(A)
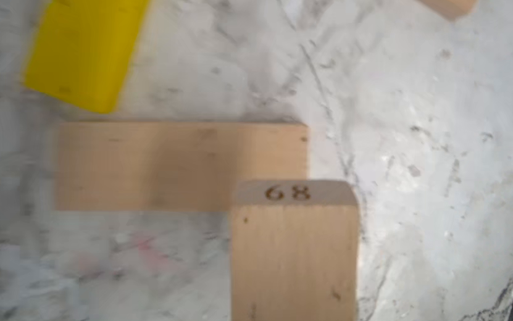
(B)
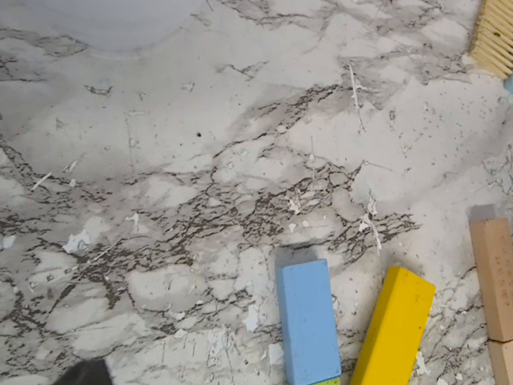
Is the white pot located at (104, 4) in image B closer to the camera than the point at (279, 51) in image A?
no
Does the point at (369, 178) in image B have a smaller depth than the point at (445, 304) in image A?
no
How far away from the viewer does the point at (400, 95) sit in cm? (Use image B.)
about 31.5 cm
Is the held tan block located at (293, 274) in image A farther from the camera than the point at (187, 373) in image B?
no
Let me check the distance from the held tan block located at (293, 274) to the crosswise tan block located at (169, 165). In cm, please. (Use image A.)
about 8.3 cm
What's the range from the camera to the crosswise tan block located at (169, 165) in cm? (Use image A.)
about 15.1 cm
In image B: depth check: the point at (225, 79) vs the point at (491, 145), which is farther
the point at (491, 145)
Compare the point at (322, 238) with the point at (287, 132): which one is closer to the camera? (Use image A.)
the point at (322, 238)
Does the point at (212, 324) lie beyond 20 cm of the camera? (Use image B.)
yes
